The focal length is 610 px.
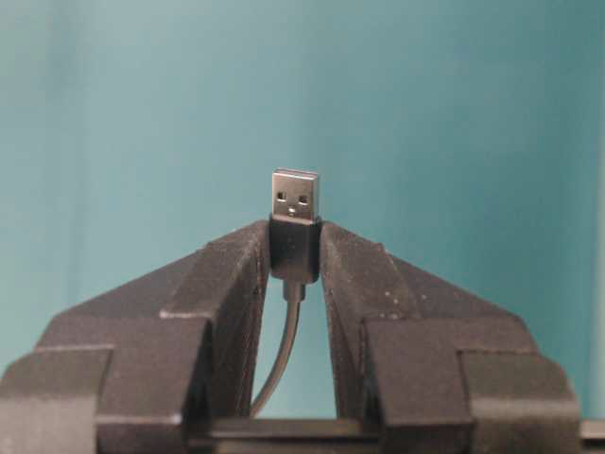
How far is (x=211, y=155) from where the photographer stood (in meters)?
0.315

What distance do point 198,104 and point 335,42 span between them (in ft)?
0.257

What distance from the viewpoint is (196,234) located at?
0.311m

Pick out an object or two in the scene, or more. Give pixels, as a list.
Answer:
- usb (294, 219)

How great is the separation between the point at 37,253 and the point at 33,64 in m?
0.086

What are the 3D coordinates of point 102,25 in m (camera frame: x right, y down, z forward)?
(-0.093, -0.100, 0.292)

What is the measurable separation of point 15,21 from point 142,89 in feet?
0.202

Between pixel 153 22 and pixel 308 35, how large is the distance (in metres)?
0.079

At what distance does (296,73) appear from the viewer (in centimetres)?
32.4

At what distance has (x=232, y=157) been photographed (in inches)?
12.56

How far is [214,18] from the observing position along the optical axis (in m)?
0.314

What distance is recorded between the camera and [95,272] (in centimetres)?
29.2

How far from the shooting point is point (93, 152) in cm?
29.1

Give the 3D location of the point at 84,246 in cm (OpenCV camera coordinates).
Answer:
(-10.1, 0.5, 29.0)

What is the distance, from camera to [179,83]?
30.8 centimetres
